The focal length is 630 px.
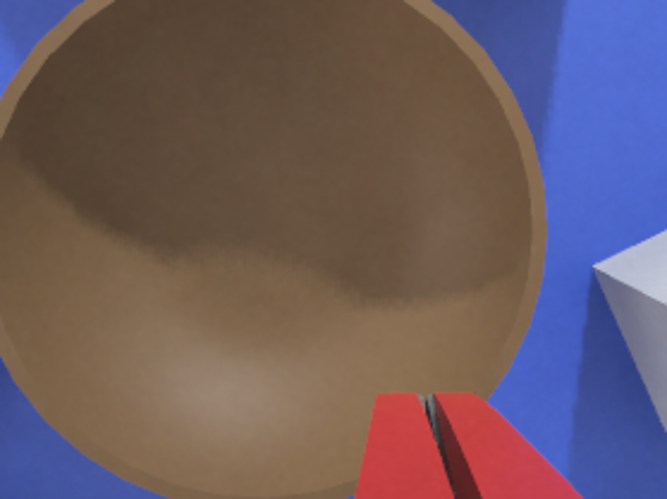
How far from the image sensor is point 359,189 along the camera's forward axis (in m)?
0.149

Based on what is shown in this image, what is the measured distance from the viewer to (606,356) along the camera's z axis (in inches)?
6.28

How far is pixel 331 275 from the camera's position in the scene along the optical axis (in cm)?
15.2

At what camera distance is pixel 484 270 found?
13.6 centimetres

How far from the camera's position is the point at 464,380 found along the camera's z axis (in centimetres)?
13.1
